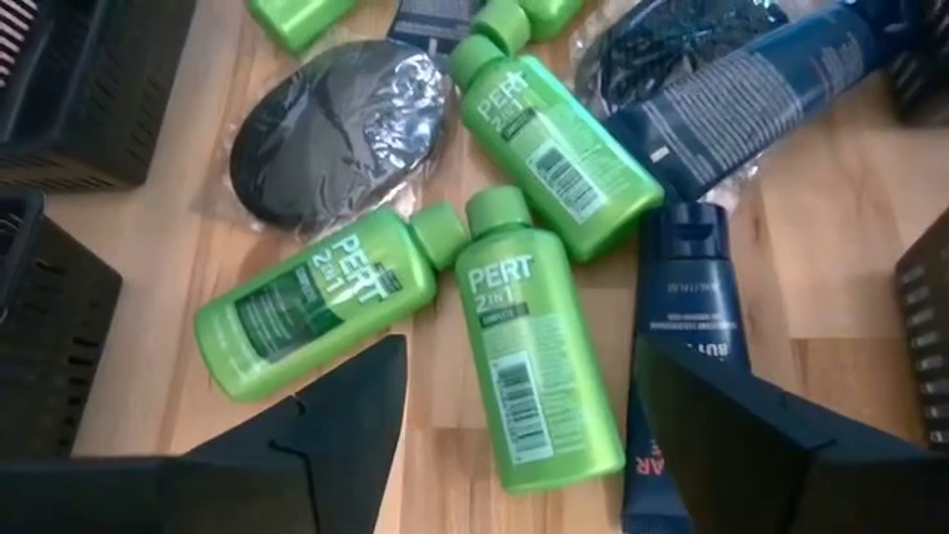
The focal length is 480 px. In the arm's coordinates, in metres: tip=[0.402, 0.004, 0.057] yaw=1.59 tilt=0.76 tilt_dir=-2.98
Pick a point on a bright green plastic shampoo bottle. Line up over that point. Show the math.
Bright green plastic shampoo bottle: at (537, 356)
Where the gripper would land: (536, 378)
Error right in the picture ≈ 0.000 m
Error up in the picture ≈ 0.007 m
Picture right, in the arm's axes = (cos(yaw), sin(yaw)) = (cos(1.59), sin(1.59)) = (-0.019, 1.000)
Picture up, in the arm's axes = (-sin(yaw), cos(yaw)) = (-1.000, -0.019)
Move = error right × picture right + error up × picture up = 0.000 × (-0.019, 1.000) + 0.007 × (-1.000, -0.019) = (-0.007, 0.000) m
Goal = tip + move = (0.402, 0.004) + (-0.007, 0.000) = (0.395, 0.004) m
Length of the move = √((-0.007)² + 0.000²) = 0.007 m
Lined up to begin with (within 0.02 m)? 0.007 < 0.02, so yes
